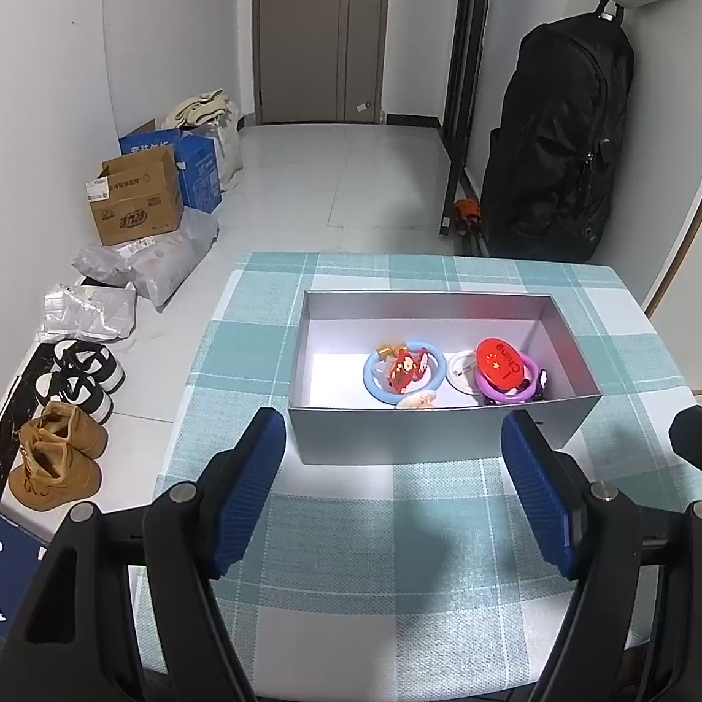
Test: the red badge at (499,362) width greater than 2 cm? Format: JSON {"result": true}
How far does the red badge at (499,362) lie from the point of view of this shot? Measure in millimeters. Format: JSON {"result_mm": 265}
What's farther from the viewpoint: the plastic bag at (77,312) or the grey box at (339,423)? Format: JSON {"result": "plastic bag"}
